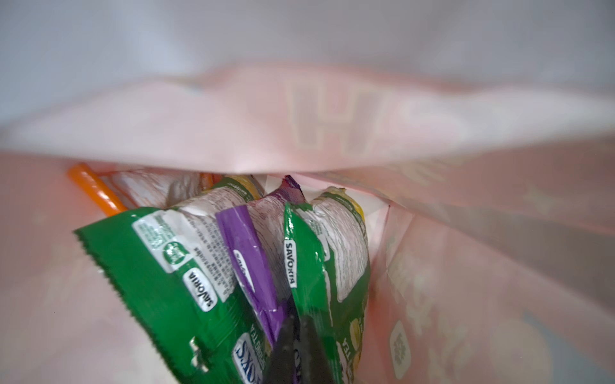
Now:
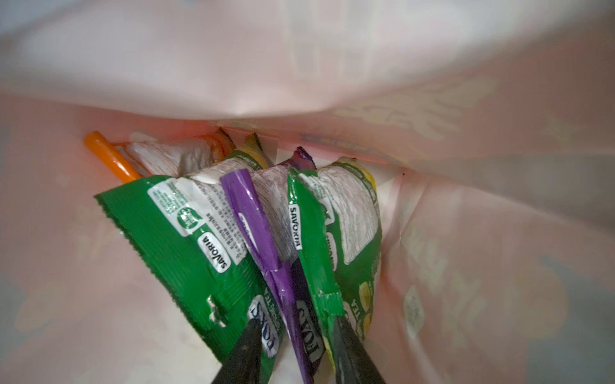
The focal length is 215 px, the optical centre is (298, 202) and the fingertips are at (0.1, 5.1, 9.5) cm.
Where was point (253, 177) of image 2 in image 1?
[248, 211]
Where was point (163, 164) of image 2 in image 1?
[150, 195]
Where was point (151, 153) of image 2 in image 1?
[138, 183]
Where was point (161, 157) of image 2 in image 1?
[149, 188]
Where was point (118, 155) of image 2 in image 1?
[104, 186]
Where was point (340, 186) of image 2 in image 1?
[335, 220]
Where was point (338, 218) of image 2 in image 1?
[333, 254]
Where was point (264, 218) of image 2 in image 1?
[264, 256]
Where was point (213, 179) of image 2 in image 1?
[203, 211]
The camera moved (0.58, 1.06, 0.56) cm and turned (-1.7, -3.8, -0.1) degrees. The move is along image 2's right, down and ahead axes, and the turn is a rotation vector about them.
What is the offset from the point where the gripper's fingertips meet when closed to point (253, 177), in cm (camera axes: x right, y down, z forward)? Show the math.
Match in image 1: (248, 211)
Lens distortion: small, but non-square pixels can throw off triangulation
Depth by eye: about 10.4 cm
Right of the camera = (x - centre x) * depth / focal length = (253 - 298) * 10.4 / 215 = -2.2 cm
Down from the camera = (y - centre y) * depth / focal length = (177 - 202) * 10.4 / 215 = -1.2 cm
From the fingertips = (right, down, depth) - fingertips = (-2.2, -1.2, 10.4) - (0.1, 5.1, 9.5) = (-2.3, -6.3, 0.9) cm
Would closing now pinch that exact spot? no
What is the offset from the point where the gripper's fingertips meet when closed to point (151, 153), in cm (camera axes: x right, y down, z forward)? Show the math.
Match in image 1: (138, 183)
Lens distortion: small, but non-square pixels can throw off triangulation
Depth by eye: about 13.4 cm
Right of the camera: about -9.1 cm
Down from the camera: about -2.9 cm
From the fingertips = (right, down, depth) - fingertips = (-9.1, -2.9, 13.4) - (0.1, 5.1, 9.5) = (-9.2, -8.0, 3.9) cm
Would closing now pinch that exact spot? no
